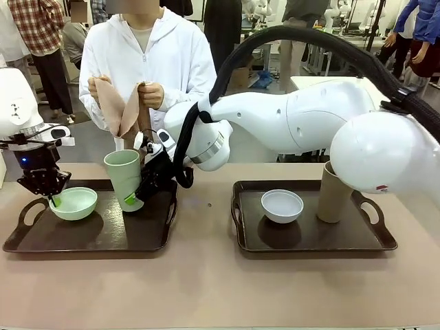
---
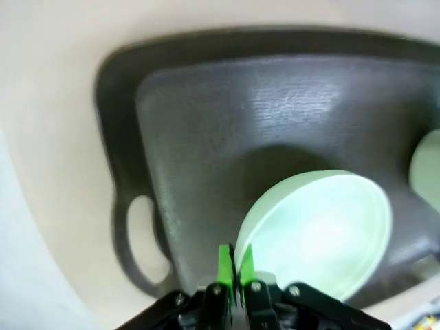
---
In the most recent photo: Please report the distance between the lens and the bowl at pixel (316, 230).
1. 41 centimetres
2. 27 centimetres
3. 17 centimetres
3.
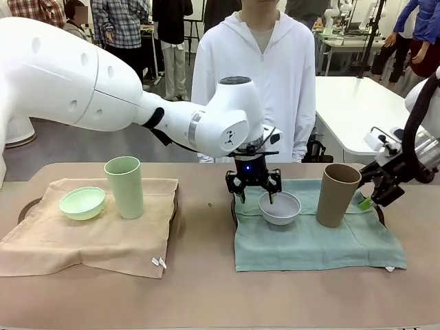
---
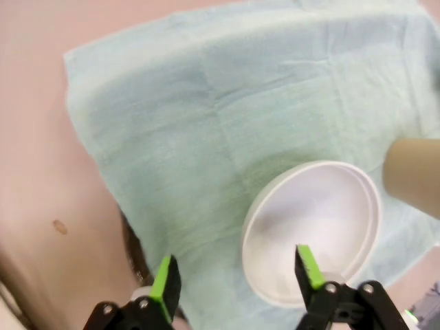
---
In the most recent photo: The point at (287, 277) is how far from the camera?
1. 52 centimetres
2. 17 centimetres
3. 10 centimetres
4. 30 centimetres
2.
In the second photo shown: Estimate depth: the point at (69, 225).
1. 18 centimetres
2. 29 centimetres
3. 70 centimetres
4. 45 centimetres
1.
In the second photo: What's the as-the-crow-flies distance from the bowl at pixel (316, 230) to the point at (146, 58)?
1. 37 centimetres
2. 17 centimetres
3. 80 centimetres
2.
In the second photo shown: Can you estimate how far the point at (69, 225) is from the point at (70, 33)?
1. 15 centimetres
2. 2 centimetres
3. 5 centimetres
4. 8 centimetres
1.
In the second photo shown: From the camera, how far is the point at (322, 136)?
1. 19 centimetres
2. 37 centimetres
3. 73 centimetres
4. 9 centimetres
1.
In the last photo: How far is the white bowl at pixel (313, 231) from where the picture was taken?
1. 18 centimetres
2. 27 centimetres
1.
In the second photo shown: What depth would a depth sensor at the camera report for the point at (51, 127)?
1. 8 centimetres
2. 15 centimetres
2.
